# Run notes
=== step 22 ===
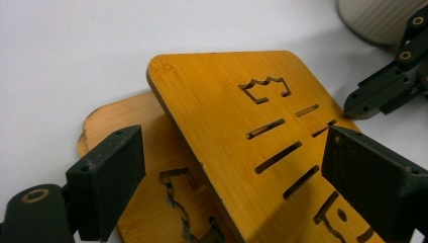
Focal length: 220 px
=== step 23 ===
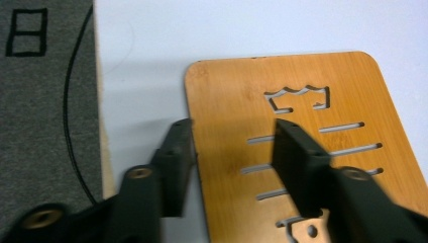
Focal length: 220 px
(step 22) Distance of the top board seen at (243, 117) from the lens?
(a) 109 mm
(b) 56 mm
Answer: a
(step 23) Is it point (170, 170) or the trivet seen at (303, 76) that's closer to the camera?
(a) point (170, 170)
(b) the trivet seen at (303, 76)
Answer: a
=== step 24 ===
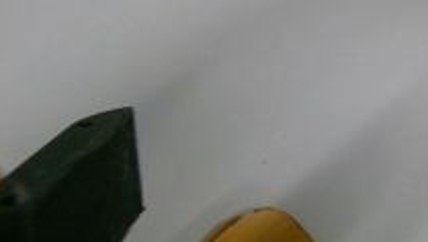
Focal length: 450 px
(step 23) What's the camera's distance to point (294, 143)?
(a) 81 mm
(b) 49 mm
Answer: a
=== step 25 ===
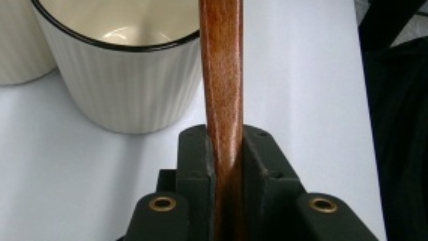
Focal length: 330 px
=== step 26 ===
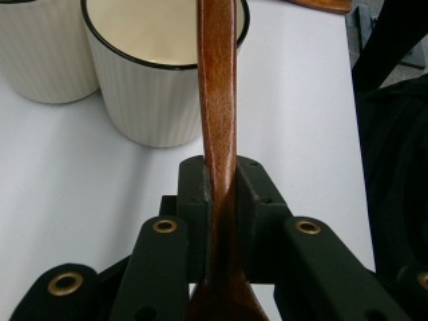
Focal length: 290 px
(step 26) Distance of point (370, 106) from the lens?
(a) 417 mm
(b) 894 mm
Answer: a
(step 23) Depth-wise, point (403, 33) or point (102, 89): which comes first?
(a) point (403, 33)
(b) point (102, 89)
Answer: b
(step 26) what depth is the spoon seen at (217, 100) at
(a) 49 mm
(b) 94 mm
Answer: b
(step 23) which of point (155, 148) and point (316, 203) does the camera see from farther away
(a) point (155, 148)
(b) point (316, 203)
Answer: a
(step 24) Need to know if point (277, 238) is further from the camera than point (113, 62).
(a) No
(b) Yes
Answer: a
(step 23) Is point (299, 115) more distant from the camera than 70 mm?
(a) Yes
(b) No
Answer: a
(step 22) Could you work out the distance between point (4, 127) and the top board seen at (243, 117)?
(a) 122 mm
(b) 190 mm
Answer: a
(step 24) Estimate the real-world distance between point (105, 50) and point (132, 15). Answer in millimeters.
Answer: 17 mm
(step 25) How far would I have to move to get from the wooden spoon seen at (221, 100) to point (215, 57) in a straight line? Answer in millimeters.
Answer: 13 mm
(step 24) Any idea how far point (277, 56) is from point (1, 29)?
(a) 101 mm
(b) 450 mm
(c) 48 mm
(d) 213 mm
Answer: a
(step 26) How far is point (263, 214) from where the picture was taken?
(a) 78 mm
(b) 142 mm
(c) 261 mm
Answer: a
